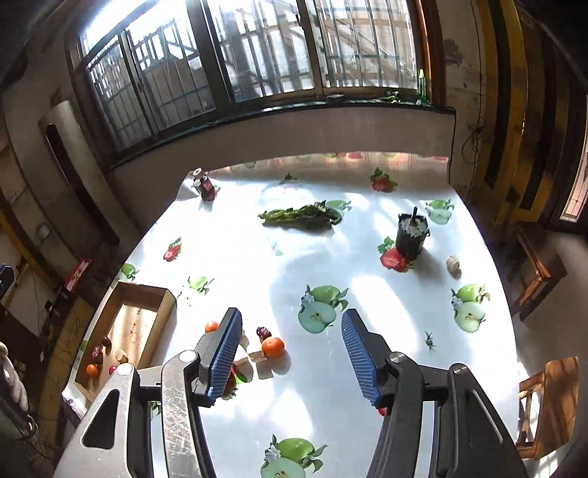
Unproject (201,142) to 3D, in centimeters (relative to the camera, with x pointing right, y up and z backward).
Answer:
(-57.8, 72.8, -126.3)

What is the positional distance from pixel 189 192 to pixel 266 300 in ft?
1.793

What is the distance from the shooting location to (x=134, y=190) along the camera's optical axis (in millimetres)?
1638

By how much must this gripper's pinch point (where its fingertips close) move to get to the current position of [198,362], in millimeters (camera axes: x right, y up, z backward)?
(-37, -6, 54)

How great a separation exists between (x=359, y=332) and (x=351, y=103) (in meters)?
1.219

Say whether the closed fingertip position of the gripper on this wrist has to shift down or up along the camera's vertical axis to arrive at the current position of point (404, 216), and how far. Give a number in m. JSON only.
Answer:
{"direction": "up", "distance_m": 0.107}

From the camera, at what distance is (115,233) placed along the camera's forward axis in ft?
5.184

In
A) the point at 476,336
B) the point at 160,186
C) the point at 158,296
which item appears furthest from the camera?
the point at 160,186

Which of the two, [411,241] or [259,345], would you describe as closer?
[259,345]

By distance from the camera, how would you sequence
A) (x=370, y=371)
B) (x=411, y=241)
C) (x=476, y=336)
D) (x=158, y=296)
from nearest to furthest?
1. (x=370, y=371)
2. (x=476, y=336)
3. (x=411, y=241)
4. (x=158, y=296)

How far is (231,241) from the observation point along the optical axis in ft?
1.701

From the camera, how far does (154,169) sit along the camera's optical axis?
146.3cm

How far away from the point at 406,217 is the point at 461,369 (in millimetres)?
373

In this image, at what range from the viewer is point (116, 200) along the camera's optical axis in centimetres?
157.7

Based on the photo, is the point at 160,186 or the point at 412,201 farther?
the point at 160,186

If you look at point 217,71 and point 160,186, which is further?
point 160,186

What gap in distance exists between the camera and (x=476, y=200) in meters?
1.116

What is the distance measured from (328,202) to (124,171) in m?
1.921

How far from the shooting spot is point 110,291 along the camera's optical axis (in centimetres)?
45.5

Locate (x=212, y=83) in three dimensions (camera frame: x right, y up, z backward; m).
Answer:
(-0.495, 1.085, -1.067)

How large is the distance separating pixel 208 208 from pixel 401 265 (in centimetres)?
55.3

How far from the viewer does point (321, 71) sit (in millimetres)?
937

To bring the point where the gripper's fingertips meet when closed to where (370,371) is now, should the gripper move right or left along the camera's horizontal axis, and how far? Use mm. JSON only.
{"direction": "right", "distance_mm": 30}

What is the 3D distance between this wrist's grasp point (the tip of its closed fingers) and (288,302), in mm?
254

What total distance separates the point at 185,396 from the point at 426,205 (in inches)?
22.84

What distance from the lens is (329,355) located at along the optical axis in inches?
11.90

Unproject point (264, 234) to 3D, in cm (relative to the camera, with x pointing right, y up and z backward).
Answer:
(-5.9, 4.4, -51.1)
